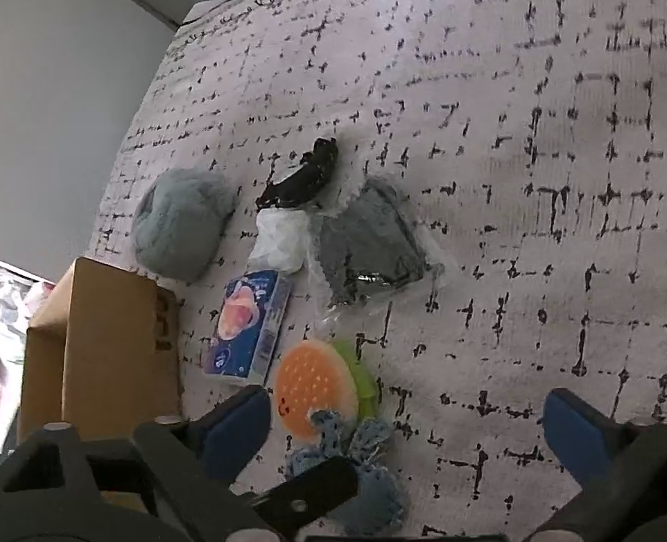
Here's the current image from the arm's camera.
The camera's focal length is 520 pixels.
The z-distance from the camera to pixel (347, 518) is 9.3 inches.
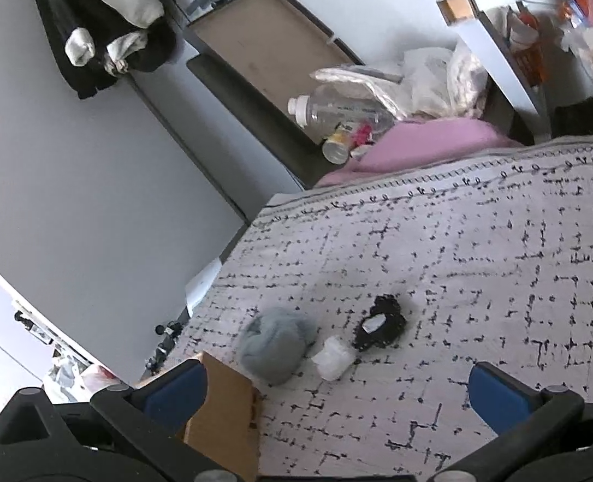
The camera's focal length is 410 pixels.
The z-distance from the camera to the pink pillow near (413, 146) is 25.9 inches.
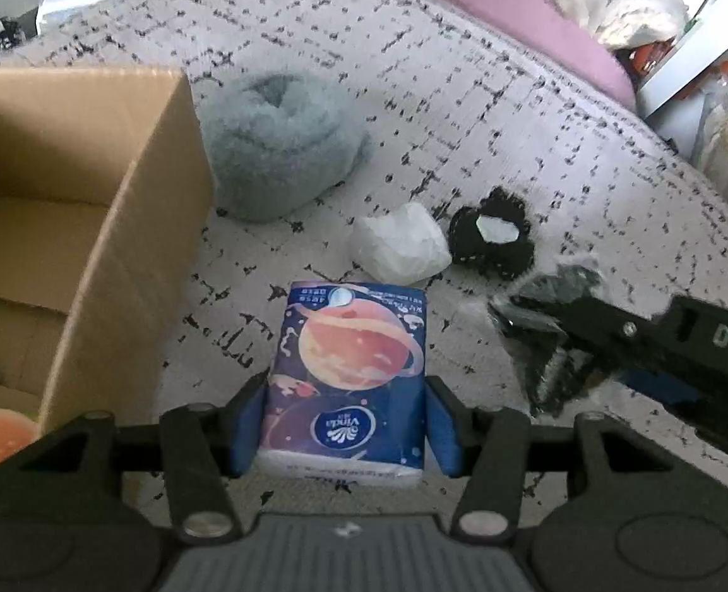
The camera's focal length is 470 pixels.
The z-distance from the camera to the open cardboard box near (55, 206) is 8.7 inches.
